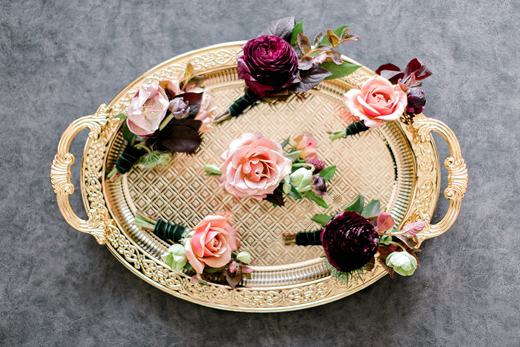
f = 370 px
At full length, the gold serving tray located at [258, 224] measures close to forty-two centimetres.
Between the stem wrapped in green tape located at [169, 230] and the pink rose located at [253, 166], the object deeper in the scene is the stem wrapped in green tape.
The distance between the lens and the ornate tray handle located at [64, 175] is thirty-five centimetres.
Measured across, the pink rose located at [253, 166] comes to five centimetres.
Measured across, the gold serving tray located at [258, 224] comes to twenty-seven centimetres.
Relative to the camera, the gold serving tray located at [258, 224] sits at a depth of thirty-eight centimetres.
